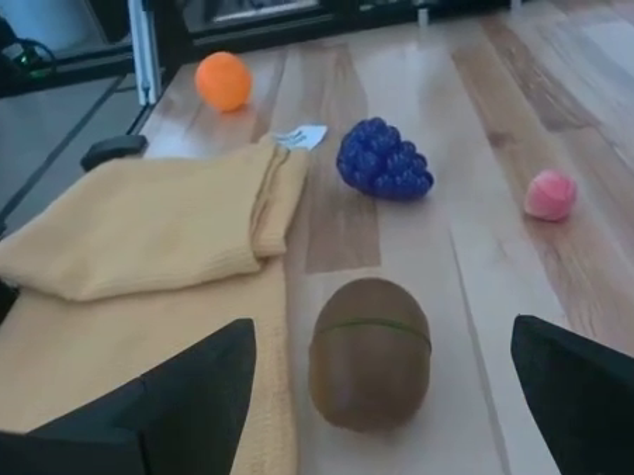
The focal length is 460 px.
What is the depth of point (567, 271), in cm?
24.1
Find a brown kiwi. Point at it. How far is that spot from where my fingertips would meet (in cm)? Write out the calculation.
Where the fingertips would meet: at (386, 334), depth ≈ 10.9 cm
Brown kiwi: at (370, 349), depth ≈ 17.6 cm
Ahead = object depth - fingertip depth = 17.6 - 10.9 = 6.7 cm
Right of the fingertips ≈ 0.0 cm
Down from the fingertips ≈ 1.7 cm
Distance = √(ahead² + right² + down²) = √(6.7² + 0.0² + 1.7²) = 6.9 cm
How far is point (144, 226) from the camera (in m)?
0.304
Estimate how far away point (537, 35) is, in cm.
46.1
